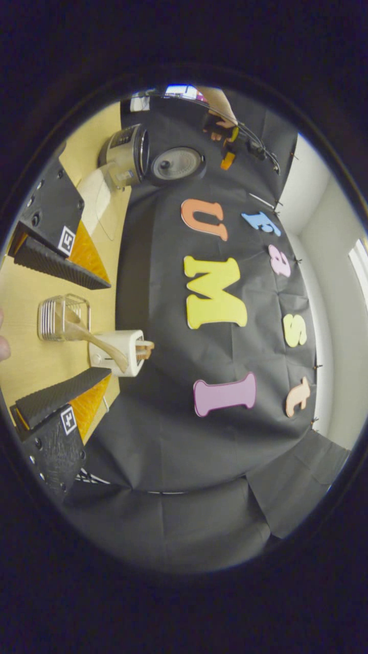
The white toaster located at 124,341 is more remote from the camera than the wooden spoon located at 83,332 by 19 cm.
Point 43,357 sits 23 cm from the camera.
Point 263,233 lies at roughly 87 cm from the camera.
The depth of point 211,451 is 55 cm.
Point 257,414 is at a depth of 59 cm.
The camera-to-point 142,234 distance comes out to 76 cm.
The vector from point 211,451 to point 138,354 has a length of 55 cm.
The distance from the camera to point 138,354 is 52 cm.
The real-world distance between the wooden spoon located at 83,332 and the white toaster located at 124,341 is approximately 19 cm.
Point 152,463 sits 52 cm from the camera.
